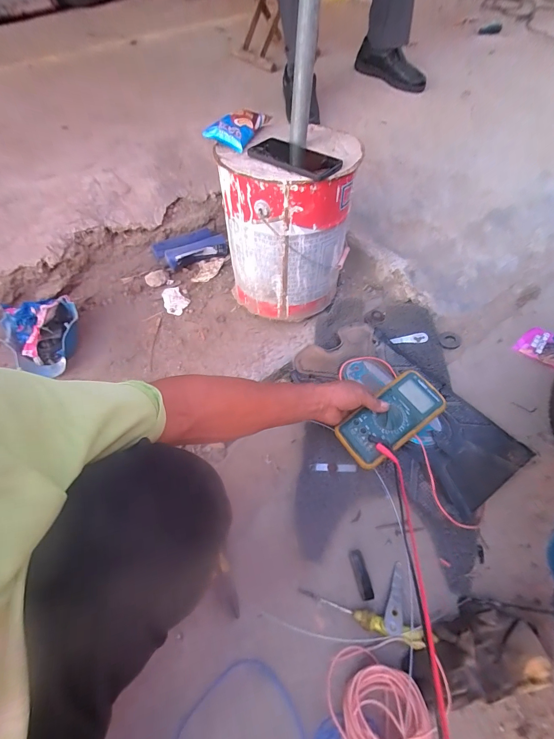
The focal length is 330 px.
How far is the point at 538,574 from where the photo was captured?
20.21 inches

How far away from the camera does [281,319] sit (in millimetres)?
837

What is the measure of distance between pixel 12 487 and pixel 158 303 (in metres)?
0.82

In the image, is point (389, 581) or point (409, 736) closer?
point (409, 736)

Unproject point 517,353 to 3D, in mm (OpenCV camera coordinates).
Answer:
(558, -37, 761)

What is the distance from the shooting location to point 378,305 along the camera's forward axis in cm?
89.4

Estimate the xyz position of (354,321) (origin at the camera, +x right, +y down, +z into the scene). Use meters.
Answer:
(0.190, -0.118, 0.812)

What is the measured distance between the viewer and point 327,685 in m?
0.45

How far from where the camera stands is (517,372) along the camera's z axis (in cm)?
73.4

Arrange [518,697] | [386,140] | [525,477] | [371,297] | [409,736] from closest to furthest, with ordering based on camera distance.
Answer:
[409,736] → [518,697] → [525,477] → [371,297] → [386,140]

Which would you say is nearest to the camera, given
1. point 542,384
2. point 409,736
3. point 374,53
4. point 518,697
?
point 409,736

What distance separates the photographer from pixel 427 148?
1078 mm

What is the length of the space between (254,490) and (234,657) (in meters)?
0.24

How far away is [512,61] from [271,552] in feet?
6.62

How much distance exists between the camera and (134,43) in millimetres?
1933

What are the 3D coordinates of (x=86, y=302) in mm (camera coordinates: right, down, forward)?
(-568, -201, 982)

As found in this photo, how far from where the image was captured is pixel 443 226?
941mm

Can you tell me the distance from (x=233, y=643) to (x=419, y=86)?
1.78m

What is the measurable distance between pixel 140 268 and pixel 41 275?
10.15 inches

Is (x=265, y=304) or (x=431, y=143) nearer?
(x=265, y=304)

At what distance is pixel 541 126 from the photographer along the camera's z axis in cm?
113.3

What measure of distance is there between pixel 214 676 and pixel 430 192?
125.6 cm

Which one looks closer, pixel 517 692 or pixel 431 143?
pixel 517 692
